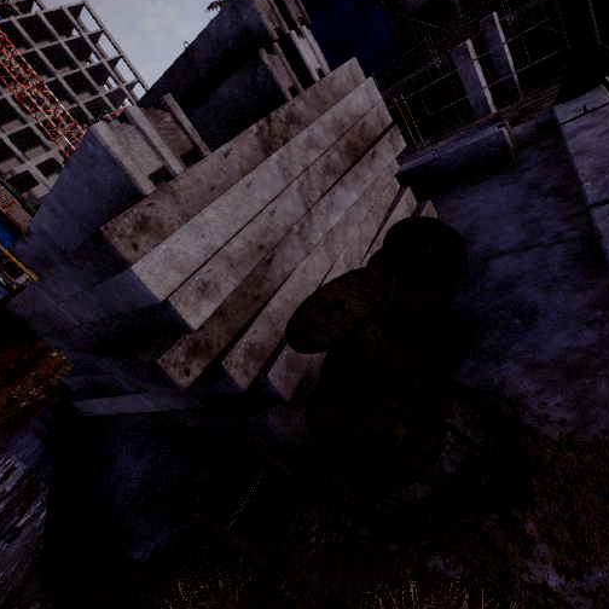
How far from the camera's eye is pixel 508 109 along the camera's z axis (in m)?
8.26

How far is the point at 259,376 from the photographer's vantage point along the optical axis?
3.02 meters

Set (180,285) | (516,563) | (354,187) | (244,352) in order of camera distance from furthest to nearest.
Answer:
(354,187)
(244,352)
(180,285)
(516,563)

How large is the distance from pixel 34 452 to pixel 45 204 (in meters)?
6.07

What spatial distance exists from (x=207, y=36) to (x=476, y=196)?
3946mm

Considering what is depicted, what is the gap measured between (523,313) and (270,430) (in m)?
2.33

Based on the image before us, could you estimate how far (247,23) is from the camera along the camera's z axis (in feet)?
12.2

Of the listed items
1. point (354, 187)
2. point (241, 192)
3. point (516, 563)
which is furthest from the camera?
point (354, 187)

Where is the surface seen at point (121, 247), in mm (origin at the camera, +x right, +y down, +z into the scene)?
(-1185, -375, 2497)

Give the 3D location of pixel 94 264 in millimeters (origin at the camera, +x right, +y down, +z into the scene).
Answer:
(-1514, -296, 2787)

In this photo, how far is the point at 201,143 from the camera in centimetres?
307

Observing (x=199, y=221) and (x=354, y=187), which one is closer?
(x=199, y=221)

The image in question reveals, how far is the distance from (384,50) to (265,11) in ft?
97.4

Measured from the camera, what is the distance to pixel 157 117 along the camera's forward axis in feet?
9.42

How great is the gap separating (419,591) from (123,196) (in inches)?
120

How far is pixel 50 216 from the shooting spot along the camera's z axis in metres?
3.76

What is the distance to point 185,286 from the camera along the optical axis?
107 inches

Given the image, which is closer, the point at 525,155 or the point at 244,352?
the point at 244,352

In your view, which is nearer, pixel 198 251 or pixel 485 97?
pixel 198 251

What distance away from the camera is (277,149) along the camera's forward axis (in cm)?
360

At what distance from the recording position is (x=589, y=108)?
4748mm

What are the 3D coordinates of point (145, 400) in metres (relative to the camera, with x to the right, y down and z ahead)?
(-1.75, 1.05, 4.26)

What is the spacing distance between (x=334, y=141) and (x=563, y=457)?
344 centimetres
